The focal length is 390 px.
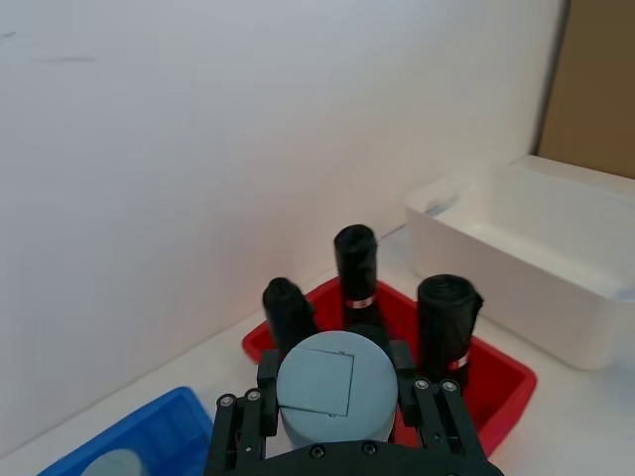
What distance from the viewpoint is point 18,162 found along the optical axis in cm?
31.4

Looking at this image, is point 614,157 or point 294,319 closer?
point 294,319

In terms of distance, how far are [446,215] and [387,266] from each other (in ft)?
0.407

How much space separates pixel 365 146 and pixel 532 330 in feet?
1.041

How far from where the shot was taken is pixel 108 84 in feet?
1.098

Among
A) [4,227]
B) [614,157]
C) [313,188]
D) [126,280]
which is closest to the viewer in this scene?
[4,227]

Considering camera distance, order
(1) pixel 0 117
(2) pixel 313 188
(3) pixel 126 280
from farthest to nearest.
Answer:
(2) pixel 313 188
(3) pixel 126 280
(1) pixel 0 117

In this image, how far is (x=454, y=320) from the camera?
30.8 cm

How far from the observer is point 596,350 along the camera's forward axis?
38.8cm

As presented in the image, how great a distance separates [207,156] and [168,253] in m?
0.115

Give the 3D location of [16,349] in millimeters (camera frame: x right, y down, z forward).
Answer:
(-286, 111, 366)

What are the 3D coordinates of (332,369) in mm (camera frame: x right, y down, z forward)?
(6, 57, 163)

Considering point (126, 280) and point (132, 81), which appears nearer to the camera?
point (132, 81)

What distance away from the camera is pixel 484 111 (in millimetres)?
722

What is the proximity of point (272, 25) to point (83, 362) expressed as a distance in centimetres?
41.0

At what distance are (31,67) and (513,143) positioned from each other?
84.5 centimetres

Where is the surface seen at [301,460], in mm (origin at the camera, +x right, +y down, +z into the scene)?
(-6, 73, 124)

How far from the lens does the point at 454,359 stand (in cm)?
33.0

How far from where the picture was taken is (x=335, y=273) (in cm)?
60.6

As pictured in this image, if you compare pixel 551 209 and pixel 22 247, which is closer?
pixel 22 247

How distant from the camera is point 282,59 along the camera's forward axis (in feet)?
1.405

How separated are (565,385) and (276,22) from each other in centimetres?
48.9

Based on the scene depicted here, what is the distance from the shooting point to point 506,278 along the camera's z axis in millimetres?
436
